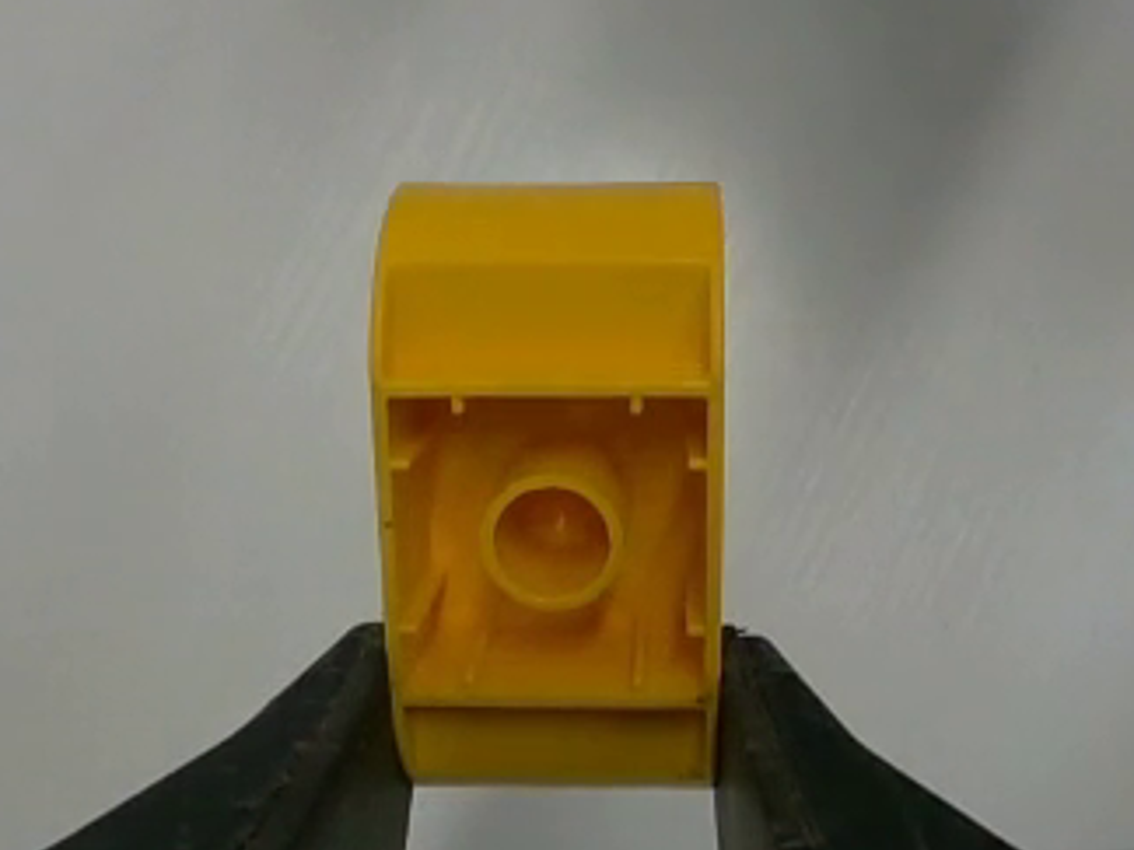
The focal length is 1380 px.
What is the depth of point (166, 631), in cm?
34.5
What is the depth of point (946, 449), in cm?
35.0
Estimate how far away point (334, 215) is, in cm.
35.1
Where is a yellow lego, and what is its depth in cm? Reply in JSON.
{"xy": [547, 316], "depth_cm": 12.0}
